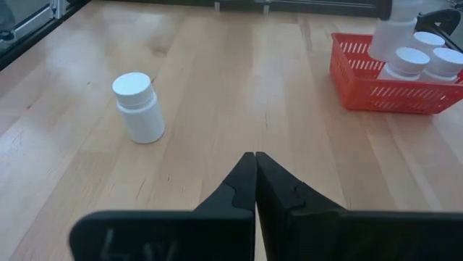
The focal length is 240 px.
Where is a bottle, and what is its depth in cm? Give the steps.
Pixel: (139, 108)
Opposite edges: (129, 73), (148, 142)
Size in the image = √((148 − 129)² + (142 − 73)²) = 72 px
Physical size ≈ 7.5 cm
Distance = focal length × physical size ÷ size in the image = 240 × 7.5 ÷ 72 = 25.0 cm
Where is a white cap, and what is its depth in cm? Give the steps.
Pixel: (132, 88)
Opposite edges: (115, 93), (151, 84)
Size in the image = √((151 − 115)² + (93 − 84)²) = 37 px
Physical size ≈ 3.4 cm
Distance = focal length × physical size ÷ size in the image = 240 × 3.4 ÷ 37 = 22.1 cm
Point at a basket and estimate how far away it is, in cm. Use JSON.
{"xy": [367, 93], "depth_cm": 28.9}
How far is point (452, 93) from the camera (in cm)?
27.3
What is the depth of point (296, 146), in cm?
27.3
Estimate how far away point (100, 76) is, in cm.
34.9
